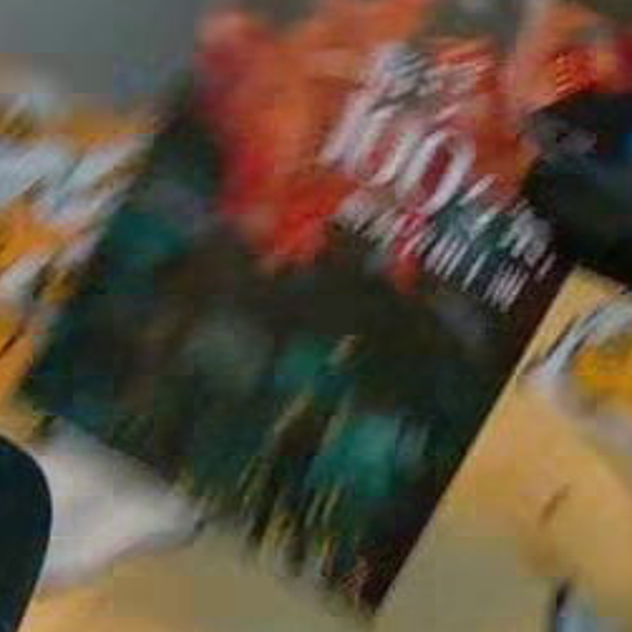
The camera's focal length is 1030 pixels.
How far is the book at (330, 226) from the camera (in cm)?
35.4
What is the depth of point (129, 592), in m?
0.445
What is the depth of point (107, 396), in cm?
35.5
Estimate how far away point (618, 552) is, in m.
0.541
